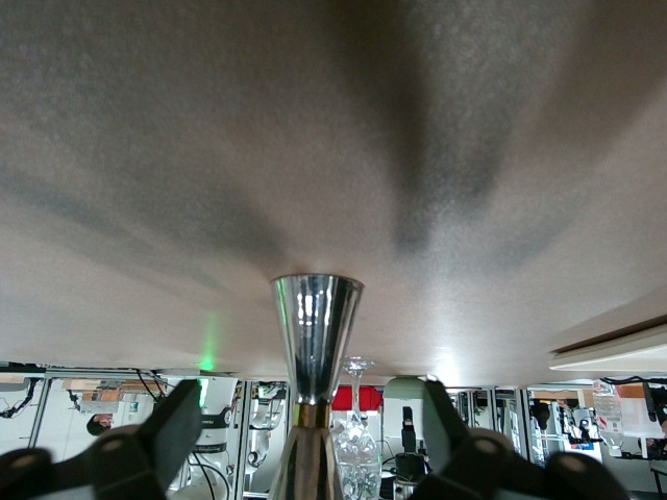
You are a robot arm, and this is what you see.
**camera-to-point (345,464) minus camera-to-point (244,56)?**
505 mm

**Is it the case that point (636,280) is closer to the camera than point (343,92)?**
nope

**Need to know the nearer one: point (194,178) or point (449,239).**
point (194,178)

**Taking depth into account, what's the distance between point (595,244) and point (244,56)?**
112 mm

